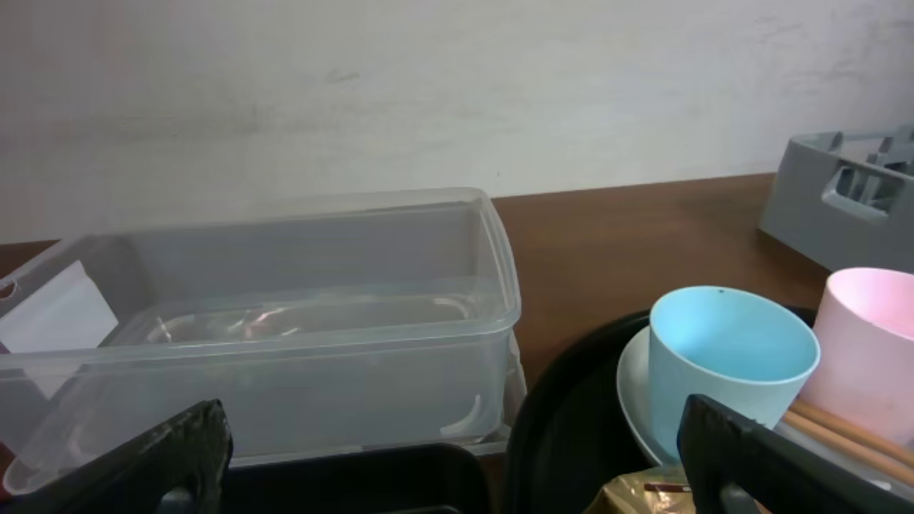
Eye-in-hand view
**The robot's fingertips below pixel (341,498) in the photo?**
No.

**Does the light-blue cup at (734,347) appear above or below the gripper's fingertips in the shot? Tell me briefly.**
In the shot, the light-blue cup at (734,347) is above the gripper's fingertips.

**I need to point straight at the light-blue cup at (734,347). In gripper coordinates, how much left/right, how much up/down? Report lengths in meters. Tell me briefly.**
Move 0.161 m right and 0.092 m down.

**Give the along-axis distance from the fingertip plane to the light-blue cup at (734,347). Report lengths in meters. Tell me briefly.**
Around 0.147 m forward.

